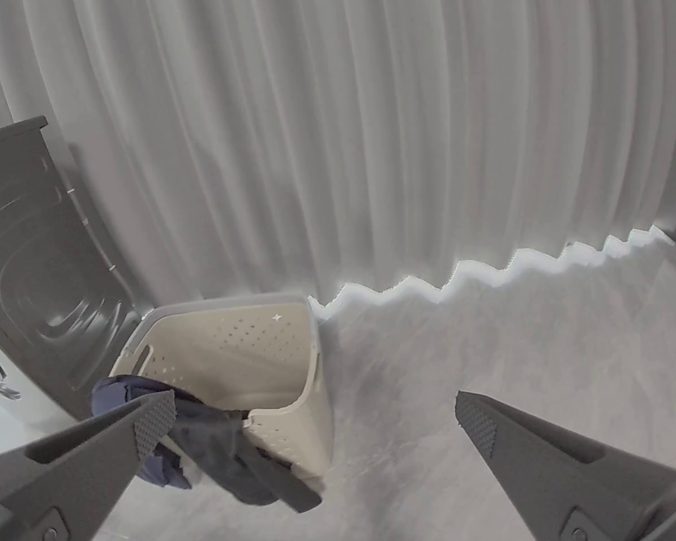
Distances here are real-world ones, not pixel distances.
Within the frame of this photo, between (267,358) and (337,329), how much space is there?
320 millimetres

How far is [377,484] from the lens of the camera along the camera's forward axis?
562 mm

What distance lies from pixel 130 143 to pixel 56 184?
0.835 ft

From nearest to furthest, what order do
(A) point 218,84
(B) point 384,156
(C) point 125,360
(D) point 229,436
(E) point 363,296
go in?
(D) point 229,436, (C) point 125,360, (A) point 218,84, (B) point 384,156, (E) point 363,296

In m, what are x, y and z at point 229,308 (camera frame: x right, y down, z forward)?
(-0.224, 0.082, 0.585)

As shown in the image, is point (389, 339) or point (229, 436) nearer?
point (229, 436)

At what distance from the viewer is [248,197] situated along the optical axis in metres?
0.778

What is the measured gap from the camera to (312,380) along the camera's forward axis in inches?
15.90

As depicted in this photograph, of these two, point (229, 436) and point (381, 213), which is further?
point (381, 213)

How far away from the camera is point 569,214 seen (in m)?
0.872

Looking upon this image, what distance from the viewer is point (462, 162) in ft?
2.465

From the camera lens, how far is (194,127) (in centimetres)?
69.1

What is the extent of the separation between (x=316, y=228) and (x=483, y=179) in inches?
21.22

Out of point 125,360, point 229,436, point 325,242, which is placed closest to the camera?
point 229,436

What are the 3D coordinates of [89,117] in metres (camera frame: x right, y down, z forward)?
(-0.722, -0.441, 0.610)

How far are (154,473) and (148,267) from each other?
717 millimetres

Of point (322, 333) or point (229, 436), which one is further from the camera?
point (322, 333)

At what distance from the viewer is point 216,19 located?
0.516m

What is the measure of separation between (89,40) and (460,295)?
1407 mm

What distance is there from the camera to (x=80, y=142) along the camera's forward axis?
0.618 m

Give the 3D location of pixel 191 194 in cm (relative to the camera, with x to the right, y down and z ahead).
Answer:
(-44.8, -22.9, 81.3)

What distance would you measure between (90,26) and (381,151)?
845 mm

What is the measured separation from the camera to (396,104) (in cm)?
67.5
